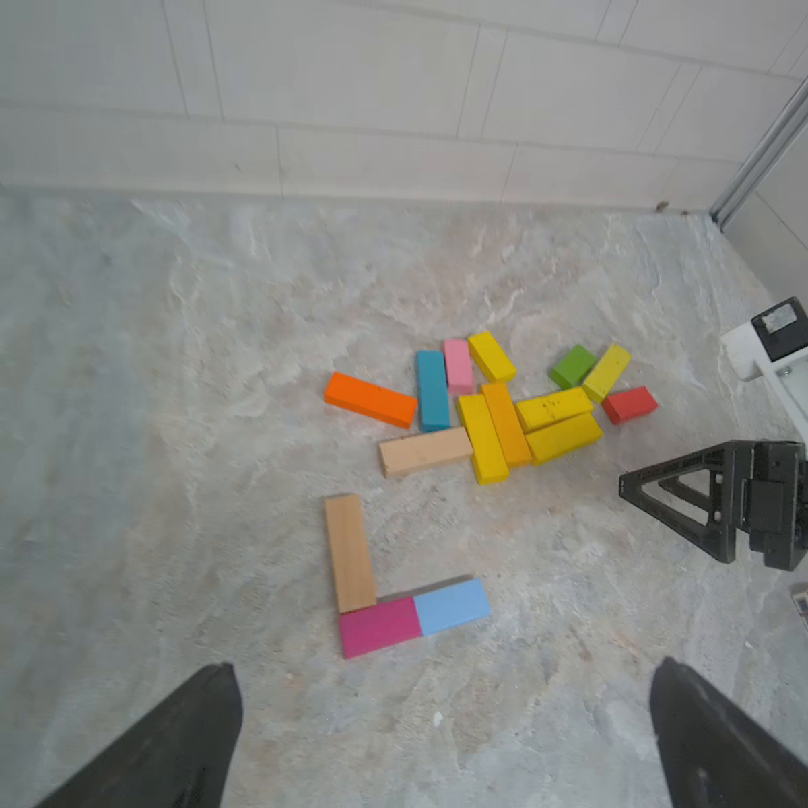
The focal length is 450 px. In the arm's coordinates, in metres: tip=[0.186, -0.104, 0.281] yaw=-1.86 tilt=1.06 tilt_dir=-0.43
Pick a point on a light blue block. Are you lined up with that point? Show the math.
Light blue block: at (452, 604)
Where the gripper would land if lowered vertically: (356, 722)
Gap right in the picture ≈ 0.067 m
Gap up in the picture ≈ 0.074 m
Picture right, in the arm's axes = (cos(yaw), sin(yaw)) = (cos(-1.86), sin(-1.86)) = (-0.285, -0.958)
Picture up, in the arm's axes = (-sin(yaw), cos(yaw)) = (0.958, -0.285)
Move = gap right · picture right + gap up · picture up = 0.067 · (-0.285, -0.958) + 0.074 · (0.958, -0.285) = (0.052, -0.085) m
New position = tip + move = (0.186, -0.104) + (0.052, -0.085) = (0.238, -0.189) m
Length of the move = √(0.052² + (-0.085)²) = 0.100 m
Lined up (within 0.02 m)? 0.100 ≥ 0.02, so no
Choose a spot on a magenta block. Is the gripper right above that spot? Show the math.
Magenta block: at (378, 627)
Where the gripper would land if lowered vertically: (356, 722)
Gap right in the picture ≈ 0.009 m
Gap up in the picture ≈ 0.056 m
Picture right, in the arm's axes = (cos(yaw), sin(yaw)) = (cos(-1.86), sin(-1.86)) = (-0.285, -0.958)
Picture up, in the arm's axes = (-sin(yaw), cos(yaw)) = (0.958, -0.285)
Move = gap right · picture right + gap up · picture up = 0.009 · (-0.285, -0.958) + 0.056 · (0.958, -0.285) = (0.051, -0.025) m
New position = tip + move = (0.186, -0.104) + (0.051, -0.025) = (0.237, -0.129) m
Length of the move = √(0.051² + (-0.025)²) = 0.057 m
Lined up (within 0.02 m)? 0.057 ≥ 0.02, so no
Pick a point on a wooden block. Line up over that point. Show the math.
Wooden block: at (349, 553)
Where the gripper would land if lowered vertically: (356, 722)
Gap right in the picture ≈ -0.017 m
Gap up in the picture ≈ 0.107 m
Picture right, in the arm's axes = (cos(yaw), sin(yaw)) = (cos(-1.86), sin(-1.86)) = (-0.285, -0.958)
Picture up, in the arm's axes = (-sin(yaw), cos(yaw)) = (0.958, -0.285)
Move = gap right · picture right + gap up · picture up = -0.017 · (-0.285, -0.958) + 0.107 · (0.958, -0.285) = (0.107, -0.014) m
New position = tip + move = (0.186, -0.104) + (0.107, -0.014) = (0.293, -0.118) m
Length of the move = √(0.107² + (-0.014)²) = 0.108 m
Lined up to begin with (within 0.02 m)? 0.108 ≥ 0.02, so no
